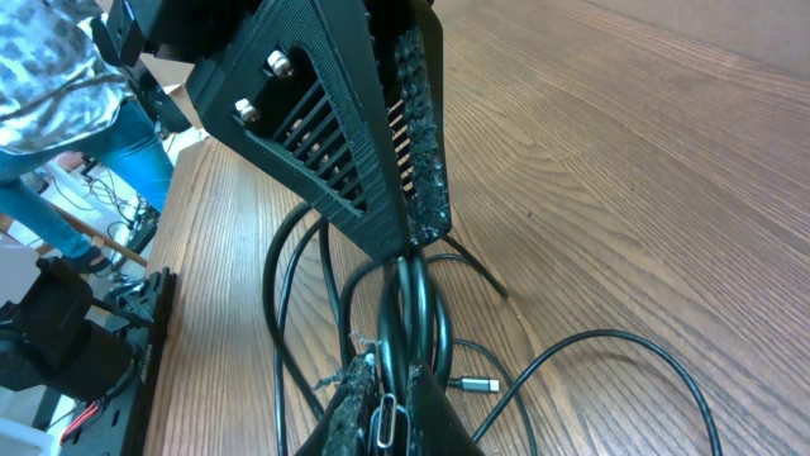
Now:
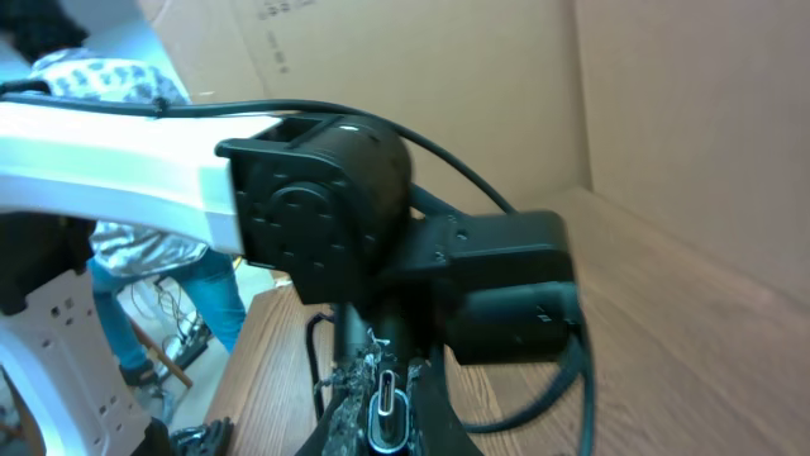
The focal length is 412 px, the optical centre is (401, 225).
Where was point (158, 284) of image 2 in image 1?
[87, 174]
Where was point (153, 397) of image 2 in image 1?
[114, 282]
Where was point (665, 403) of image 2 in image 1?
[623, 177]
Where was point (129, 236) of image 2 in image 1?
[13, 102]
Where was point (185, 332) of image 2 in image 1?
[130, 217]
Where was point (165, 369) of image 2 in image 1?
[118, 255]
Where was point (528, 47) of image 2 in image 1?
out of view
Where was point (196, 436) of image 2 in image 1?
[135, 289]
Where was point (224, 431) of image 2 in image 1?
[165, 280]
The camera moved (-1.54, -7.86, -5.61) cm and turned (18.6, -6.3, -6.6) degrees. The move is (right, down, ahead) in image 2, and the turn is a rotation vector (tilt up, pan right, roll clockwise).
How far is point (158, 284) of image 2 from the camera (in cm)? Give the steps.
Match in image 1: (87, 174)
Lens distortion: small
With the camera's turn undone = (87, 174) rotated by (-18.6, 6.3, 6.6) degrees = (153, 277)
Disparity in y = 277 - 284 = -7 px, too small to triangulate
Estimated depth ≈ 280.2 cm
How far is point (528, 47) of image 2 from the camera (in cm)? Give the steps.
Match in image 1: out of view, so can't triangulate
Estimated depth ≈ 84.1 cm
